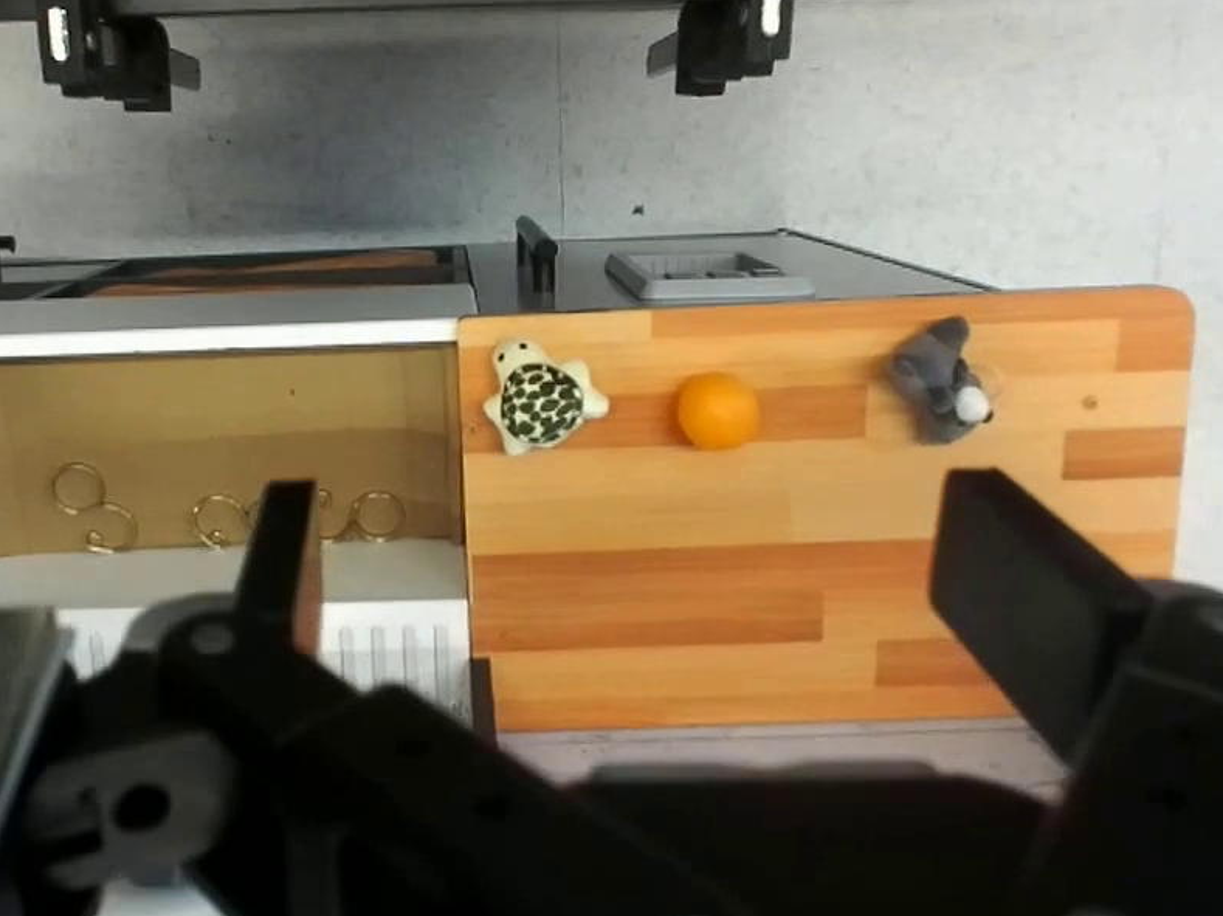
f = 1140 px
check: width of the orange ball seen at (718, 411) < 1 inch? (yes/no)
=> No
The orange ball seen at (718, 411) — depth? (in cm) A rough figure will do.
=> About 61 centimetres from the camera.
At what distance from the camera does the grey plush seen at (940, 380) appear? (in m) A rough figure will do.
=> That's 0.60 metres.
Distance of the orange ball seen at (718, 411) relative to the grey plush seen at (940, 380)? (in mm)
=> ~115 millimetres
